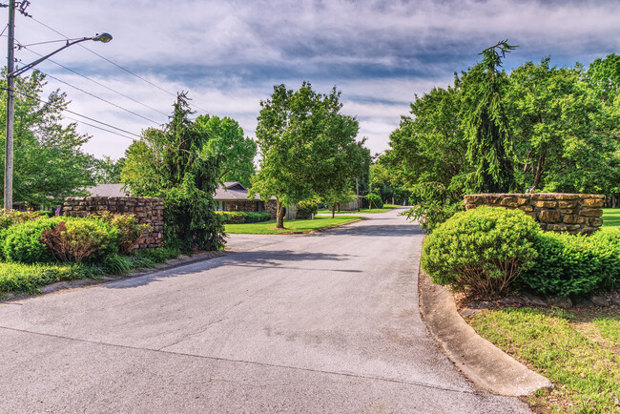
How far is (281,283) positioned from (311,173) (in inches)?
610

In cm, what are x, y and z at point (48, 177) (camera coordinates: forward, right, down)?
(1819, -1399, -155)

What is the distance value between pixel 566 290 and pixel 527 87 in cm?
1851

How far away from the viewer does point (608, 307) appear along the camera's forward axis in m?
4.74

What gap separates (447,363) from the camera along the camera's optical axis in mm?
3619

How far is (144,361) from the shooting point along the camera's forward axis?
365 cm

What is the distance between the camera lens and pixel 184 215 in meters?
12.0

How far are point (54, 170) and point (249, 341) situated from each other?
19.2 meters

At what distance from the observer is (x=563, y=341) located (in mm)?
3709

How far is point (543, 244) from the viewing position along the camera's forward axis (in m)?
5.00

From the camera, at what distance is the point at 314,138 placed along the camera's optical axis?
22406 mm

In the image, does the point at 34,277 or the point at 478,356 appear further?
the point at 34,277

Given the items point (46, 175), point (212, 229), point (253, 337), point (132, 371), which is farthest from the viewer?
point (46, 175)

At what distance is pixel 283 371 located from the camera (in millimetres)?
3408

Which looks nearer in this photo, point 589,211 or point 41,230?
point 589,211

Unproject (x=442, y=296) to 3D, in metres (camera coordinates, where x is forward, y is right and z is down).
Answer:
(6.21, 2.41, 1.63)

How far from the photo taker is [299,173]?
22.5m

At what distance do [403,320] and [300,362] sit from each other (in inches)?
82.4

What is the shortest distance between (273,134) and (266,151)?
121 centimetres

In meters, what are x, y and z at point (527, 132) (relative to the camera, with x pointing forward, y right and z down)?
(19.00, 12.17, -4.18)

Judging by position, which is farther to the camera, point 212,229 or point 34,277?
point 212,229

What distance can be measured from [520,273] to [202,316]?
4.81 metres

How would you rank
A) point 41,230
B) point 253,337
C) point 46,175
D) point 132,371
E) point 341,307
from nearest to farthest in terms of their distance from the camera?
point 132,371, point 253,337, point 341,307, point 41,230, point 46,175
